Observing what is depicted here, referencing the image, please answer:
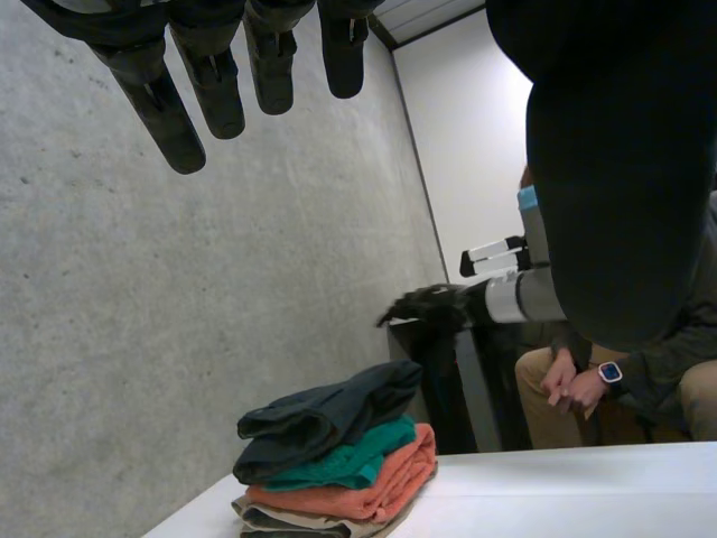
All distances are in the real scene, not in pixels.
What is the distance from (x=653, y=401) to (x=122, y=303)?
45.23 inches

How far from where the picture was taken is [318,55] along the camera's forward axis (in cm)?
181.2

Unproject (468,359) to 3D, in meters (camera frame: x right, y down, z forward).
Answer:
(0.424, 0.336, 1.708)

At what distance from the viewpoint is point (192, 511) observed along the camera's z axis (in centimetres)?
75.5

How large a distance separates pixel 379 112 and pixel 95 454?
2126 millimetres

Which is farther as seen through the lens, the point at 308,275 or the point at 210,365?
the point at 308,275

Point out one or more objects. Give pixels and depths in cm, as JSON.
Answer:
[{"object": "seated person", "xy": [611, 374], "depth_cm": 107.6}]

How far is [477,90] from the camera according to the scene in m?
2.70

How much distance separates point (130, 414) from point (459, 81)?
8.774 ft

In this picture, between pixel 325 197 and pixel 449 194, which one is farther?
pixel 449 194

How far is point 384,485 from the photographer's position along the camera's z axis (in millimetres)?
540

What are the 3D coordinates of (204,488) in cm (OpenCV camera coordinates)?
(-29.9, 41.5, 84.2)

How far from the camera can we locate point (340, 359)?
1.42 metres

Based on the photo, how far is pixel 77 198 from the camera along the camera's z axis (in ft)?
2.44

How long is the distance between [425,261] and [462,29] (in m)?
1.51

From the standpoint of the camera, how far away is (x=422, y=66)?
285.9cm

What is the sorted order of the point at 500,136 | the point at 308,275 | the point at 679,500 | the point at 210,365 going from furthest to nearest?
the point at 500,136 → the point at 308,275 → the point at 210,365 → the point at 679,500

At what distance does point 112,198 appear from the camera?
804 millimetres
